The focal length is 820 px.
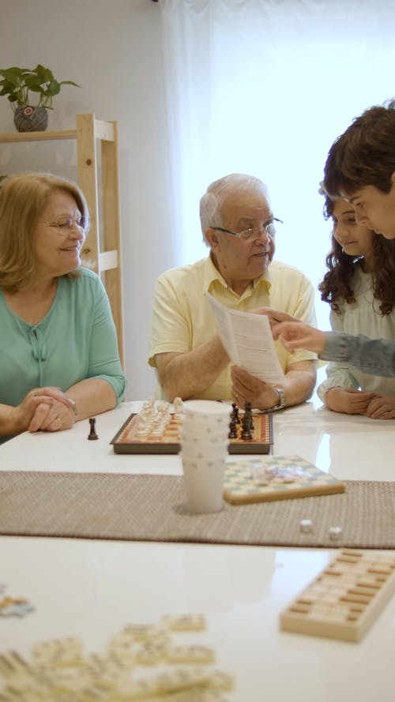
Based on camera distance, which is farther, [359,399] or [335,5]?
[335,5]

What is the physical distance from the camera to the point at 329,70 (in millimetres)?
4211

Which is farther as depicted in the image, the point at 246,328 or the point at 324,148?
the point at 324,148

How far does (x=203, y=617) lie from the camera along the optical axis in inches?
42.5

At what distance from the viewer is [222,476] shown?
4.83 ft

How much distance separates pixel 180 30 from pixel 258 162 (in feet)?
2.62

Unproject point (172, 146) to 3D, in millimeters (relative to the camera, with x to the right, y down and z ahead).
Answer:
(-133, -1091, 4375)

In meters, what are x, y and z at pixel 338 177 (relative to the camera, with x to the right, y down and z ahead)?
(0.37, -0.45, 2.14)

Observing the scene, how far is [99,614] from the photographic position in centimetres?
111

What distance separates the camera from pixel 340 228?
247cm

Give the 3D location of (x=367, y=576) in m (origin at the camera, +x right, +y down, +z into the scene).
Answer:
(0.24, 0.32, 1.18)

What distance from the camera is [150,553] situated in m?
1.34

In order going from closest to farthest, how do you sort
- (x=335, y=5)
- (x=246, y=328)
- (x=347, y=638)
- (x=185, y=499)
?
1. (x=347, y=638)
2. (x=185, y=499)
3. (x=246, y=328)
4. (x=335, y=5)

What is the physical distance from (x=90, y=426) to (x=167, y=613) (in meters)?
1.13

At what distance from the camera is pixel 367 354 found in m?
2.21

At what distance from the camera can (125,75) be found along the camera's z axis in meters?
4.49

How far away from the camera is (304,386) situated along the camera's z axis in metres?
2.52

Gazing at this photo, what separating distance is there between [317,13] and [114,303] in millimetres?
1829

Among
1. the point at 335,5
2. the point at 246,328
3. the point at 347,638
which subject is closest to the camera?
the point at 347,638

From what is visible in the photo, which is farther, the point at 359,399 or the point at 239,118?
the point at 239,118

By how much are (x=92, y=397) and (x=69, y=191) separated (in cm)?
72

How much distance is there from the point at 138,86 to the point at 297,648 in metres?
3.93

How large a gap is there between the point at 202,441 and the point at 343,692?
1.86ft
